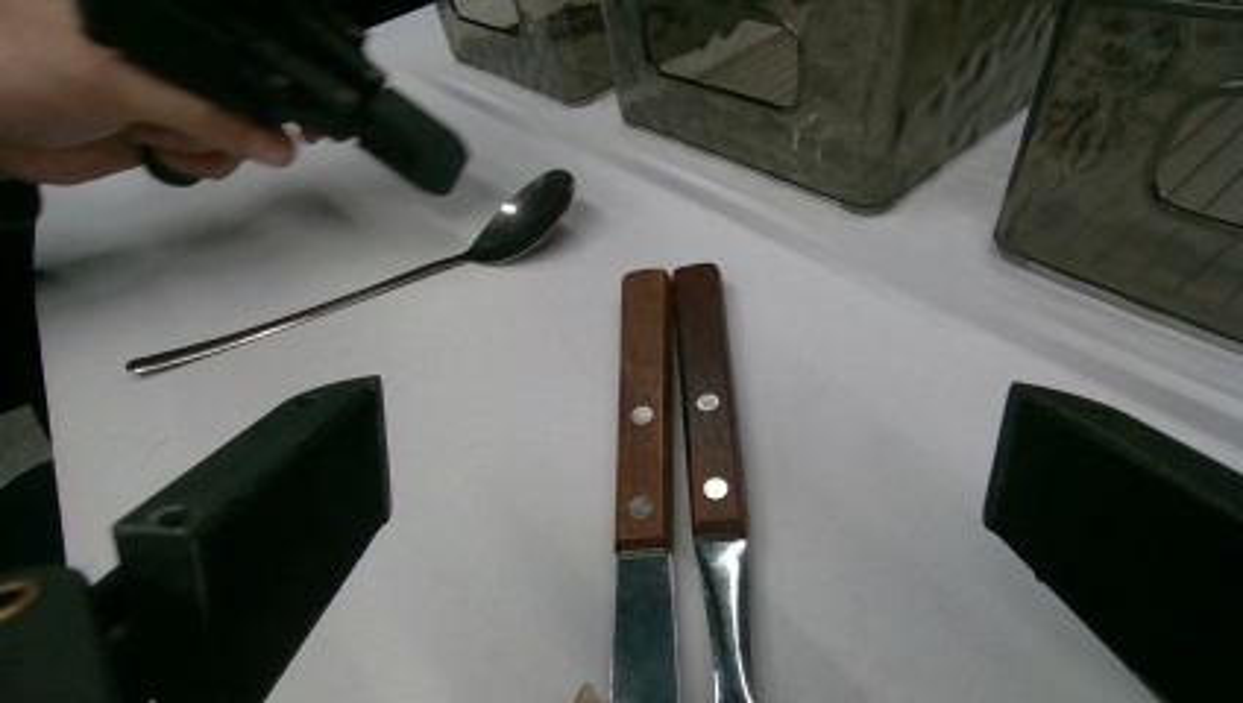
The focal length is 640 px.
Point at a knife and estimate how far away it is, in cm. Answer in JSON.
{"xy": [710, 417], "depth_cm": 16.6}
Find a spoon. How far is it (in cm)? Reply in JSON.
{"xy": [520, 227], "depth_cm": 24.2}
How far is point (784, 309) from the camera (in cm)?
20.3
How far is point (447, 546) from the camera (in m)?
0.164
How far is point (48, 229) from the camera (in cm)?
35.5
